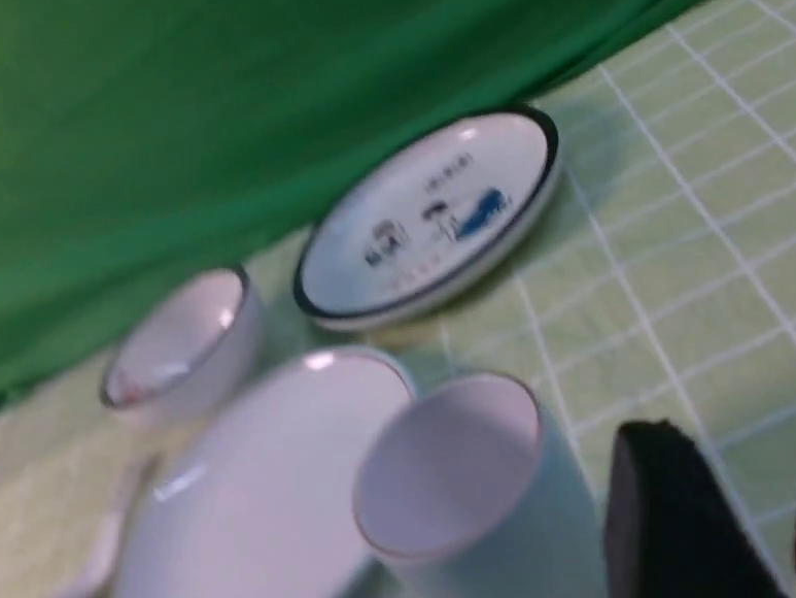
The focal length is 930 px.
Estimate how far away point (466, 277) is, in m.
0.499
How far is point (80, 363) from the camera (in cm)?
77.0
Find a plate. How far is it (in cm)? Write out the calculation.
Pixel: (425, 225)
Opposite edges: (308, 315), (554, 125)
Span in the image = sqrt((554 - 308)^2 + (315 - 125)^2) = 311 px
Physical span ≈ 18.8 cm
Depth = focal length * physical span / span in the image = 930 * 18.8 / 311 = 56.2 cm
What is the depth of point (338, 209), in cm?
65.7
